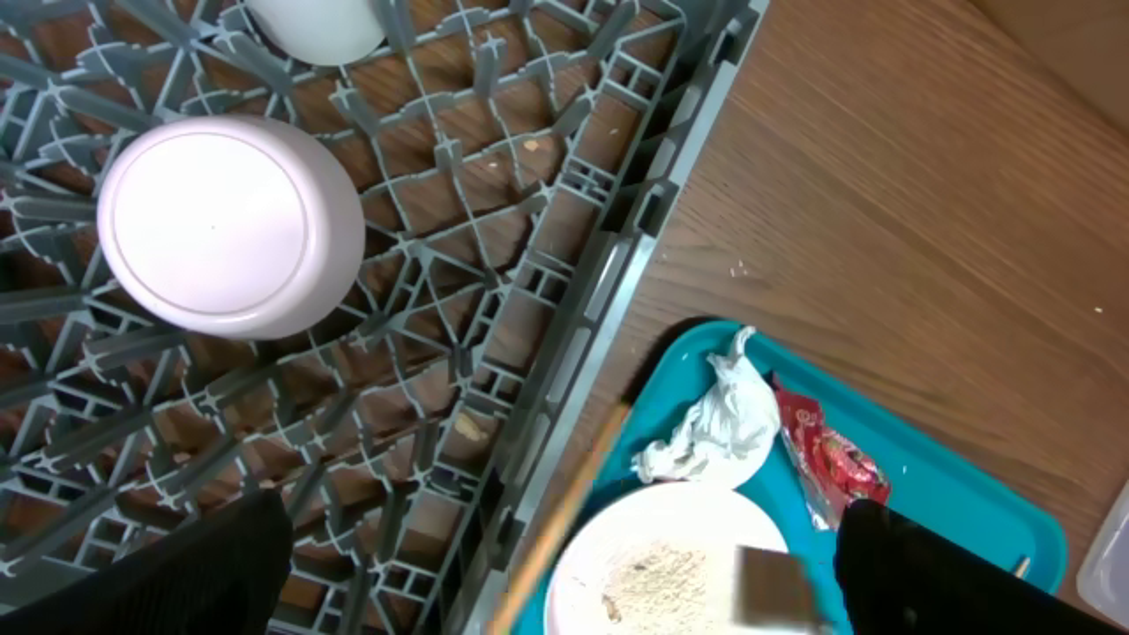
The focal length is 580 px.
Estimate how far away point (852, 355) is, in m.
0.435
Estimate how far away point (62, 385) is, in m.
0.324
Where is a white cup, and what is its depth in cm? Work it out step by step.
Position in the image: (231, 226)
Edge pixels: (230, 117), (230, 337)
Apparent size = 337 − 117 = 220 px
Physical size ≈ 10.1 cm
Depth = focal length × physical size / apparent size = 580 × 10.1 / 220 = 26.6 cm
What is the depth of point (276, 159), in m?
0.260
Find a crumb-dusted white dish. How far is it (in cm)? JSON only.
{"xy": [662, 565], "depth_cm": 41.5}
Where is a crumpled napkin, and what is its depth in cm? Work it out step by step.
Position in the image: (715, 433)
Edge pixels: (695, 403), (767, 456)
Apparent size = √((767 − 695)² + (456 − 403)²) = 89 px
Physical size ≈ 5.9 cm
Depth = focal length × physical size / apparent size = 580 × 5.9 / 89 = 38.4 cm
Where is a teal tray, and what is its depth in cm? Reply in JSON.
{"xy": [909, 463], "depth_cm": 45.3}
